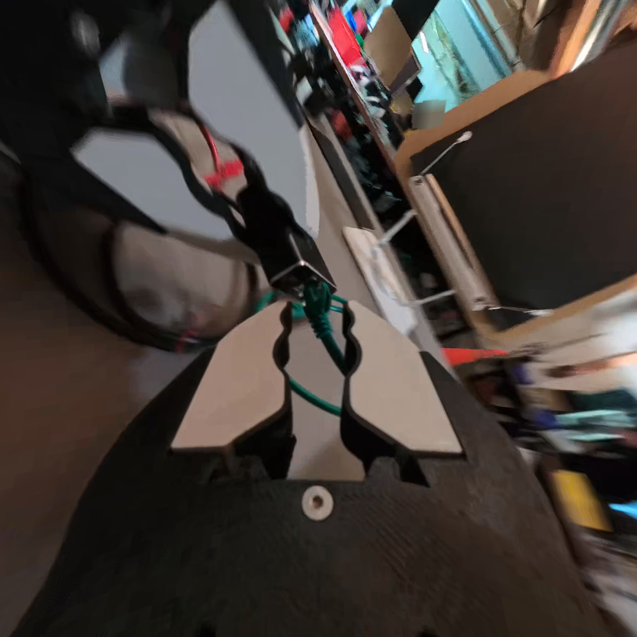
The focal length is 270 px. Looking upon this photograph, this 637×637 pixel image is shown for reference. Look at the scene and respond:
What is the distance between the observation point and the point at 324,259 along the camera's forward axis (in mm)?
376

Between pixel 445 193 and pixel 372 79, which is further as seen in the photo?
pixel 372 79

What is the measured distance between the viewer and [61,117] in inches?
3.30

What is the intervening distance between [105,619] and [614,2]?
4.72 meters

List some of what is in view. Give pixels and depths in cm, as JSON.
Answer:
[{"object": "switch", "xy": [293, 262], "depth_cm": 12.2}, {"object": "green plug", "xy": [317, 303], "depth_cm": 13.0}]

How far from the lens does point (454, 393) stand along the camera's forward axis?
7.9cm

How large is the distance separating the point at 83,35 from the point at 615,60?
62.3 centimetres

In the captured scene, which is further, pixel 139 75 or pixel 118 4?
pixel 139 75

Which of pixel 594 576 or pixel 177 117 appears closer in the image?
pixel 177 117

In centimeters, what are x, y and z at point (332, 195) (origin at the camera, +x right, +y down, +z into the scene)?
(2.6, -23.4, 50.9)

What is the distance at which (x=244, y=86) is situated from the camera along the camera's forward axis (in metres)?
0.09

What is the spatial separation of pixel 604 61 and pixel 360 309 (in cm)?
56.8

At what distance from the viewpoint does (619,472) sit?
1.97 m

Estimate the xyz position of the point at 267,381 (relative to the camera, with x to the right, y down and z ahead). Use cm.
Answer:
(-1.6, 1.9, 8.2)

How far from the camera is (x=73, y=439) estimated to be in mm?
116

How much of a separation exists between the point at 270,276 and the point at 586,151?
1.649 ft

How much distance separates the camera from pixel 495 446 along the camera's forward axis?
0.07m

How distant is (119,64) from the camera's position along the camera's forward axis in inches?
3.44
